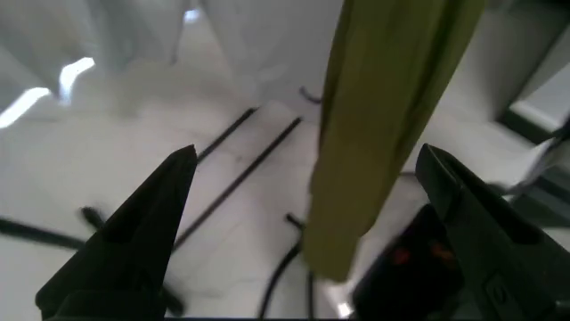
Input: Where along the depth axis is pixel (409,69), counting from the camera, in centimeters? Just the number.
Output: 21.7
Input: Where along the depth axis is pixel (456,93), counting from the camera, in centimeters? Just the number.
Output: 103.5
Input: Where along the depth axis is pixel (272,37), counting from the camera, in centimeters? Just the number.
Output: 53.4
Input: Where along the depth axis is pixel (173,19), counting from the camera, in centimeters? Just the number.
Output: 42.8
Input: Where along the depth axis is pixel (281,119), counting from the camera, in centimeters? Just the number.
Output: 95.9
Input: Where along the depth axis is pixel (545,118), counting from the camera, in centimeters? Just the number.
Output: 87.2
